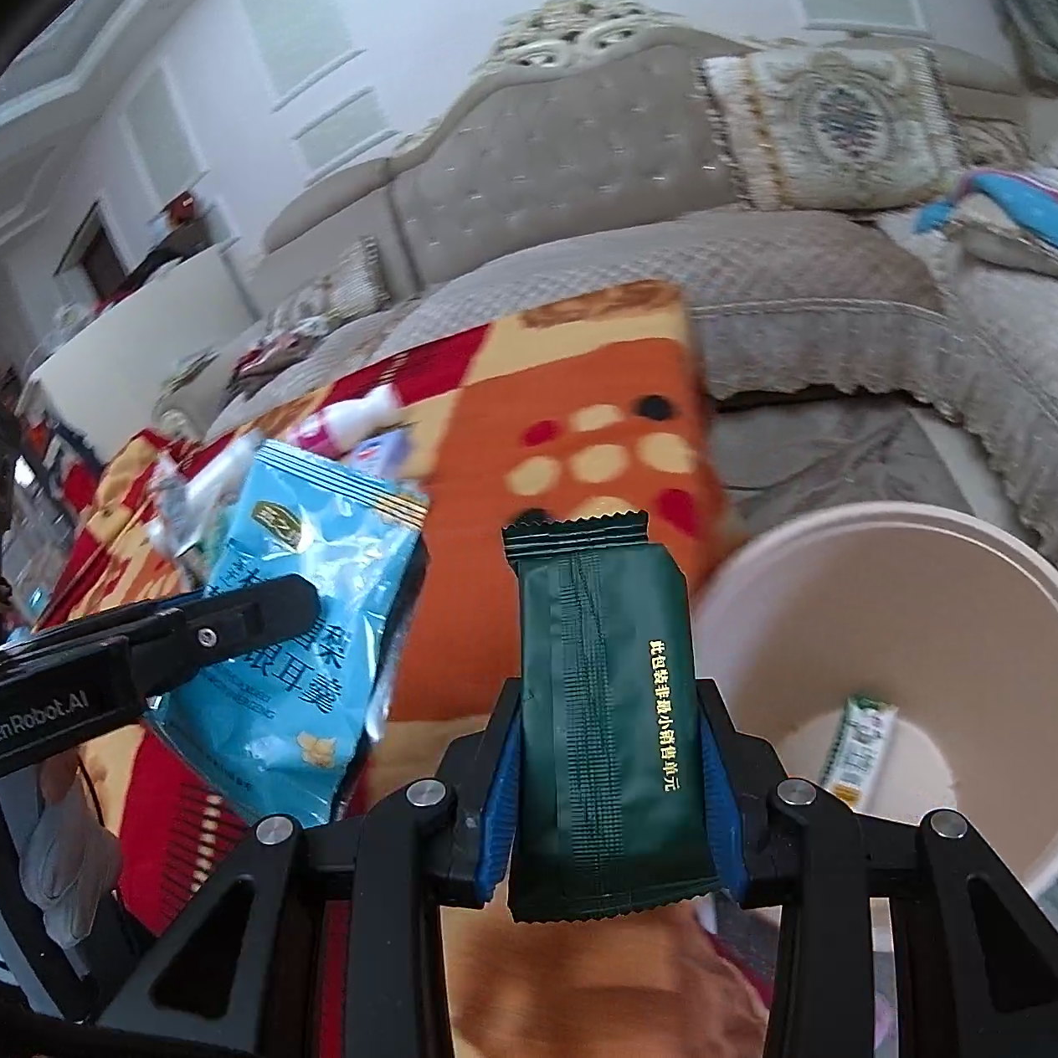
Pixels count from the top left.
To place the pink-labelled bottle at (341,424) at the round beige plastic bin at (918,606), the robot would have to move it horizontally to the right in the image.
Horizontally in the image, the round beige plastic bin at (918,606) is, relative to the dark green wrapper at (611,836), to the right.
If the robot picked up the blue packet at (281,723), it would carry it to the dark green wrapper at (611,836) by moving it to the right in the frame.
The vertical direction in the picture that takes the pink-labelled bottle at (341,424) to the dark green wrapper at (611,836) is down.
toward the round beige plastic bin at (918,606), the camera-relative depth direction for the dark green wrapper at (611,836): farther
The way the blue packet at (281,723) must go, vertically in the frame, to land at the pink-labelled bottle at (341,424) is up.
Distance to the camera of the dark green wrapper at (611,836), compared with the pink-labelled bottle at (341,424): closer.
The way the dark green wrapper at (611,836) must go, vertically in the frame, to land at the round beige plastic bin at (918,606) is up.
